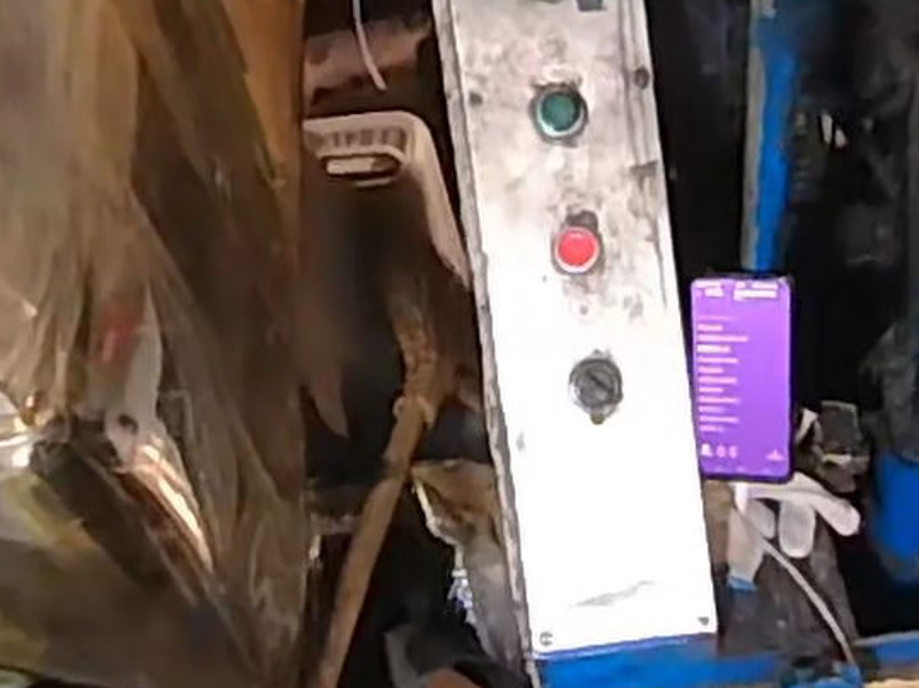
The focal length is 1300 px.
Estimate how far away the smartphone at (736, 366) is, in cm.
91.4
